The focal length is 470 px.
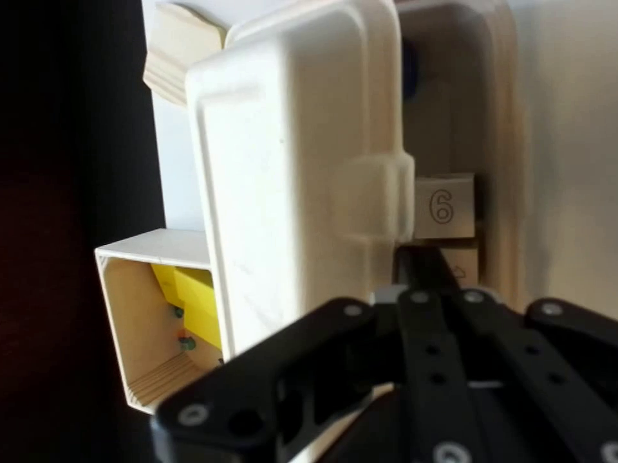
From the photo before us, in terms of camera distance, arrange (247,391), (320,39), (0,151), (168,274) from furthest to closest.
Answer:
1. (0,151)
2. (168,274)
3. (320,39)
4. (247,391)

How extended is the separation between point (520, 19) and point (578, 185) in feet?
0.286

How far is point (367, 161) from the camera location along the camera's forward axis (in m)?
0.172

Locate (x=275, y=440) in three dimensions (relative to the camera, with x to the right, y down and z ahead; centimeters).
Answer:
(-0.6, 3.9, 8.9)

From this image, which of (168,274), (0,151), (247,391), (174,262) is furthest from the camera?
(0,151)

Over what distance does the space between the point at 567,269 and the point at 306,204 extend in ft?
0.523

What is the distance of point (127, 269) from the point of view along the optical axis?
38.9 cm

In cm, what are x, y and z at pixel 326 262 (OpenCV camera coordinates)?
(0.7, 1.1, 17.7)

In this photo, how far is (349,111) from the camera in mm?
167

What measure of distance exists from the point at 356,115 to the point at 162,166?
256 mm

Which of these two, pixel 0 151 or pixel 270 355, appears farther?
pixel 0 151

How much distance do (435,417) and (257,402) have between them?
34 millimetres

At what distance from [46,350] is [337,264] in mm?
890

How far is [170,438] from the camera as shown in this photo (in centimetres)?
8.1

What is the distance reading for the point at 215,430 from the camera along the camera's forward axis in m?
0.084

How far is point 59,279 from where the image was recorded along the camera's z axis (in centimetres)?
89.2

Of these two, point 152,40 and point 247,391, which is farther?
point 152,40

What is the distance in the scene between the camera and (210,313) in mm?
380

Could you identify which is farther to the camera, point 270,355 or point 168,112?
point 168,112

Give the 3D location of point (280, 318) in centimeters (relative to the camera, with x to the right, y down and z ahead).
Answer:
(-1.1, 3.5, 18.9)

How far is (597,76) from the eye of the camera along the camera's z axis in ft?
0.708

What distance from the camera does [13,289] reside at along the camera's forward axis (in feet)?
2.719

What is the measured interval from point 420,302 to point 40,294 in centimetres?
90.4
